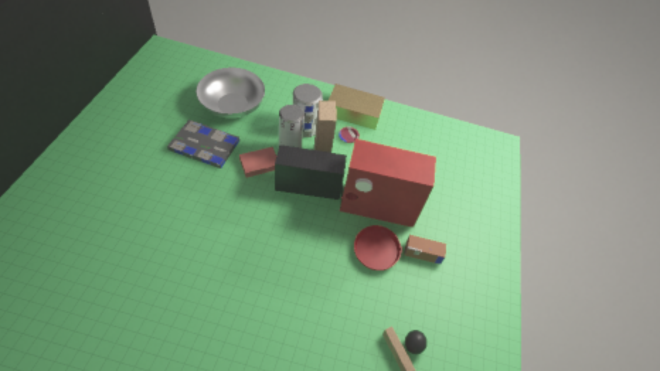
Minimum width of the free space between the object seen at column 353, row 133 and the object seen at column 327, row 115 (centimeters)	4
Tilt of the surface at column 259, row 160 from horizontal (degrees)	1
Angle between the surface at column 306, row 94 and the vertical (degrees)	89
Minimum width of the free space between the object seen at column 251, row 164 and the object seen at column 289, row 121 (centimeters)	1
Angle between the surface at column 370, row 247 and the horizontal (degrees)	0
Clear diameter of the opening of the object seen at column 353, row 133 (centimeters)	4
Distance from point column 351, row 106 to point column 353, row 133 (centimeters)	7
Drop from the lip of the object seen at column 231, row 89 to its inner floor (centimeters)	5
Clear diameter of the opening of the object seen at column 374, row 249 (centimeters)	9
